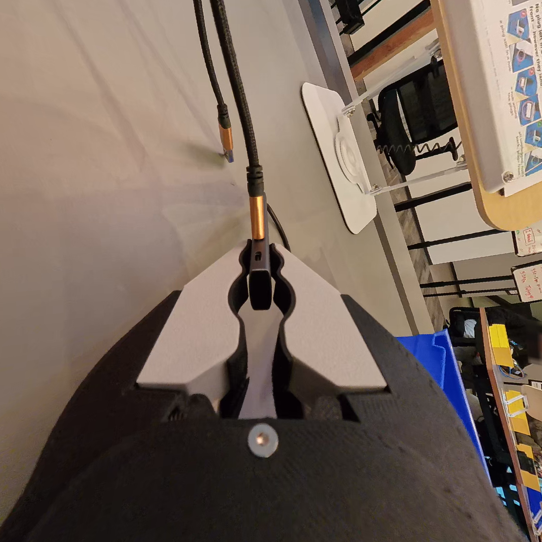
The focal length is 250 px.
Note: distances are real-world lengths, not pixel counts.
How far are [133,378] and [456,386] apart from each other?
12.92 inches

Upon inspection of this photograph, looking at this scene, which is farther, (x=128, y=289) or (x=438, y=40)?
(x=438, y=40)

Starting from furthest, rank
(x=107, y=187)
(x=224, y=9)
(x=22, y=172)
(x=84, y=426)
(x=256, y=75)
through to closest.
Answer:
(x=256, y=75) → (x=107, y=187) → (x=22, y=172) → (x=224, y=9) → (x=84, y=426)

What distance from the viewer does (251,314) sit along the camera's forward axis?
202mm

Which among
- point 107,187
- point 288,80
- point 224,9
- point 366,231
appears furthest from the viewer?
point 366,231

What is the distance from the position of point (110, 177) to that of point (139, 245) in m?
0.041

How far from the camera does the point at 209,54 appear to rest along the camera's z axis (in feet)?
0.519

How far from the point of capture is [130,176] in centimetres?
14.6

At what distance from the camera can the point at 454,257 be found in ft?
14.096

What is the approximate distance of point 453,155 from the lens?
1.735 m

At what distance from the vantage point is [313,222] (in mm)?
304

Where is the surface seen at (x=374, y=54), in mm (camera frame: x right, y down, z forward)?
(875, -1838, 2146)

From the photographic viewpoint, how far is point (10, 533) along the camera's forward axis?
40mm

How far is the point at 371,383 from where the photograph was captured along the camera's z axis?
6.6 centimetres

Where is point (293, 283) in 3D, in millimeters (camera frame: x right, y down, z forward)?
(9, 5, 100)

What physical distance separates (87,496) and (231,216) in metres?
0.182

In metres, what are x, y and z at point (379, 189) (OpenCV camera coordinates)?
(0.182, -0.137, 0.428)

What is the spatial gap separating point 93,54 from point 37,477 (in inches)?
7.91

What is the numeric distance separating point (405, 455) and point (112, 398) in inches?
2.54

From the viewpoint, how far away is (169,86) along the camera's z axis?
0.586 feet

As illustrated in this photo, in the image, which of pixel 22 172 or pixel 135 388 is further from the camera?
pixel 22 172

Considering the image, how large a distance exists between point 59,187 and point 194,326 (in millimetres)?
107

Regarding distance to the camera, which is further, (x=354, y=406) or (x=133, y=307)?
(x=133, y=307)
